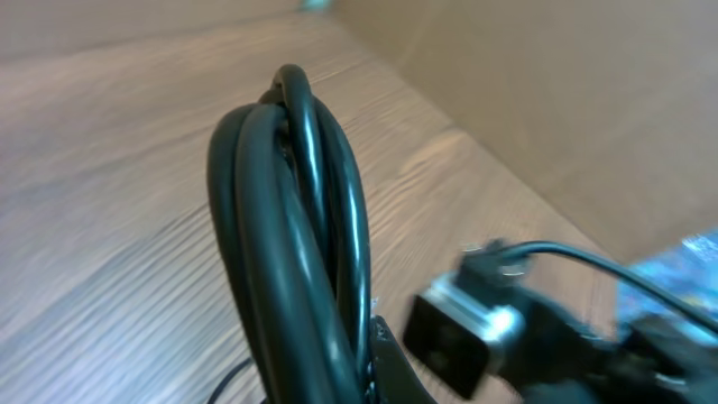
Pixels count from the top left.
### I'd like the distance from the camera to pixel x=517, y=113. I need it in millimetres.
It's roughly 661 mm from the lens.

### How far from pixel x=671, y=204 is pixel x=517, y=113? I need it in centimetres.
It comes to 28.8 cm.

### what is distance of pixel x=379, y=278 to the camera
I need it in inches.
17.1 in, roughly.

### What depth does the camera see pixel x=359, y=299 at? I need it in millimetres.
The depth is 76 mm.

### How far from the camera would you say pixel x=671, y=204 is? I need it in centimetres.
The camera is 59.6 cm from pixel x=671, y=204.

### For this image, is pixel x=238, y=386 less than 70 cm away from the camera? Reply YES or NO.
YES

